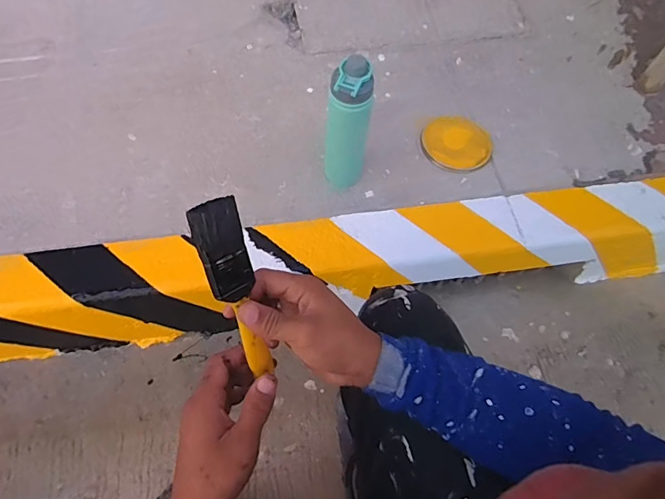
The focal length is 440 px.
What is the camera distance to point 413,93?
1053 millimetres

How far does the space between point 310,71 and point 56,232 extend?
0.635m

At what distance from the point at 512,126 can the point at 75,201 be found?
92.8 cm

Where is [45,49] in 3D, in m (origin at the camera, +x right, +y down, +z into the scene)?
(-0.681, -0.475, 1.061)

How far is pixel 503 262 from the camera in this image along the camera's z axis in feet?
2.936

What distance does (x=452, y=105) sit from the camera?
1.045 meters

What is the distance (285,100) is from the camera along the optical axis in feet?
3.253

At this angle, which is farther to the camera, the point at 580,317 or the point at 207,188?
the point at 580,317

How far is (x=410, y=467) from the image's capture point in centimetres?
44.2

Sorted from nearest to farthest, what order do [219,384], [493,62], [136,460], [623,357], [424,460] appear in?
[219,384] < [424,460] < [136,460] < [623,357] < [493,62]

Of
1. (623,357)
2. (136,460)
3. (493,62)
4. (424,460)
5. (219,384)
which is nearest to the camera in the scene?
(219,384)

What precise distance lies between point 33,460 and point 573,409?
3.002 feet

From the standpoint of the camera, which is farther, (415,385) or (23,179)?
(23,179)

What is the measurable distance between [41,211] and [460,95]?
36.77 inches

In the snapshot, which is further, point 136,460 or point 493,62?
point 493,62

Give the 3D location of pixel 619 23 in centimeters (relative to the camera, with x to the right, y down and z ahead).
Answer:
(78.3, -61.5, 119.6)

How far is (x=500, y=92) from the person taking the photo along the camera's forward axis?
1060 mm

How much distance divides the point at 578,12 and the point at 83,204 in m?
1.307

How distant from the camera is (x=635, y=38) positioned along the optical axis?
116.1cm

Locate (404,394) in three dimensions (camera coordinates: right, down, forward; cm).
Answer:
(6.3, 12.8, 38.9)

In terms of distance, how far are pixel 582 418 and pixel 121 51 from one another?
1.189 meters

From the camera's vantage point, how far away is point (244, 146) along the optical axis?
0.932 m

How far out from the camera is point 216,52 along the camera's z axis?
1040 millimetres
